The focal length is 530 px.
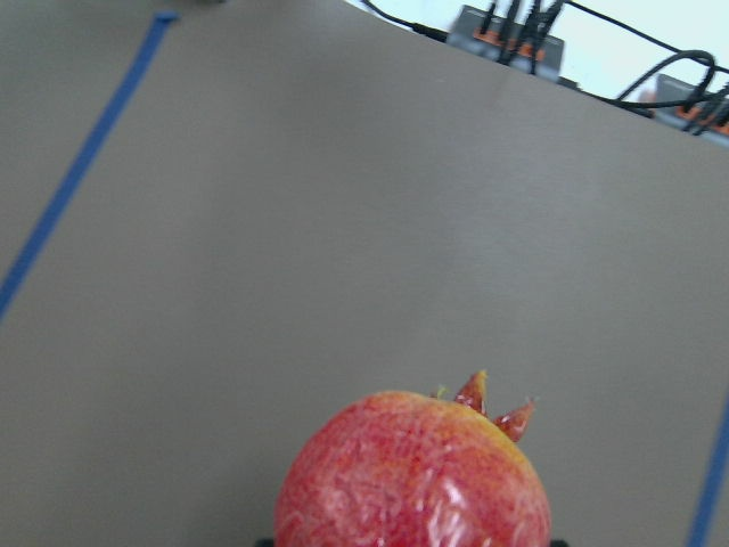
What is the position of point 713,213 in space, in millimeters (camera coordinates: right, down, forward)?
(224, -37, 336)

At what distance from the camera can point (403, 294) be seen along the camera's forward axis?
0.988 feet

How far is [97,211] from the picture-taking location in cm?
30.3

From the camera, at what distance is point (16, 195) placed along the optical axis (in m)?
0.302

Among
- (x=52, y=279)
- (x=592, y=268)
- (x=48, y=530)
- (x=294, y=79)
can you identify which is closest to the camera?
(x=48, y=530)

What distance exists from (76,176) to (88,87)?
6.2cm

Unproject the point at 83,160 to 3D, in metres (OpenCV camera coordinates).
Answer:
(-0.167, -0.066, 0.311)

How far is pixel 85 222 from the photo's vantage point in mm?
300

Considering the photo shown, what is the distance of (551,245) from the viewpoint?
0.317 m

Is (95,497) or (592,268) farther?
(592,268)

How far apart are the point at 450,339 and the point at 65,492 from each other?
21.4 cm

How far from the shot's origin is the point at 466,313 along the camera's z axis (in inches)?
11.82

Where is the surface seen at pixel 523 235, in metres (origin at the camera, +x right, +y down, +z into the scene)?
(0.096, -0.022, 0.318)

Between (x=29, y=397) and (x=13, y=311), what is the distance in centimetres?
4.8

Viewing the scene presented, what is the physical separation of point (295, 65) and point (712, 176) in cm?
28.4

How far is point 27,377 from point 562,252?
0.307m

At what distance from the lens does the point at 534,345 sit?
29.8 centimetres

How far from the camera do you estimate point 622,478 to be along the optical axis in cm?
28.2

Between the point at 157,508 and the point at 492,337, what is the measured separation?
7.78 inches

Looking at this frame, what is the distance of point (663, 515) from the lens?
0.279 metres

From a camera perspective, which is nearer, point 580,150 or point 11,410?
point 11,410

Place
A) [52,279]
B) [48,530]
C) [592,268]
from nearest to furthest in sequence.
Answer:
[48,530] → [52,279] → [592,268]

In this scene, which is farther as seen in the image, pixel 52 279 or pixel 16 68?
pixel 16 68
